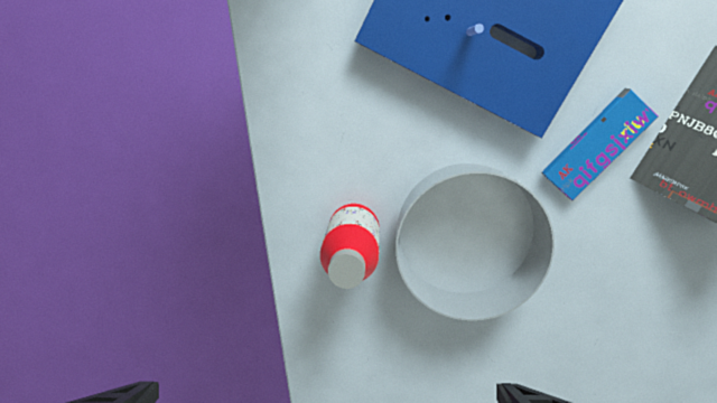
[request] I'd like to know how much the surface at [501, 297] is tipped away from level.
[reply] About 87°.
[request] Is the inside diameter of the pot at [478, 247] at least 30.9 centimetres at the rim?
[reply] No.
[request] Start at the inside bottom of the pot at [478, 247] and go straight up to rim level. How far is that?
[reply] About 5.5 centimetres.
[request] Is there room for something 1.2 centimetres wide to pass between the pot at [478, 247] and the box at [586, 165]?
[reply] Yes.
